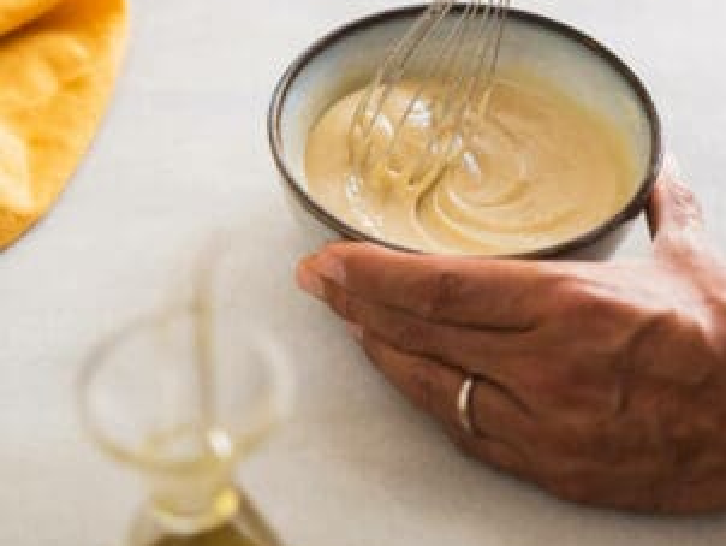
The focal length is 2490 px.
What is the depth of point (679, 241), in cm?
82.2
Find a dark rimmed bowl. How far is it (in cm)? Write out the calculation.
Location: (518, 51)
Edge pixels: (272, 104), (657, 114)
Span in the image = √((657 − 272)² + (114 − 104)²) = 385 px
Physical span ≈ 13.5 cm
Depth = focal length × physical span / span in the image = 2490 × 13.5 / 385 = 87.3 cm
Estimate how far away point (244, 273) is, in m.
0.86
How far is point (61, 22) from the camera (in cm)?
95.2
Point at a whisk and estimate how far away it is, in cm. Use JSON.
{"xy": [474, 3], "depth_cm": 89.1}
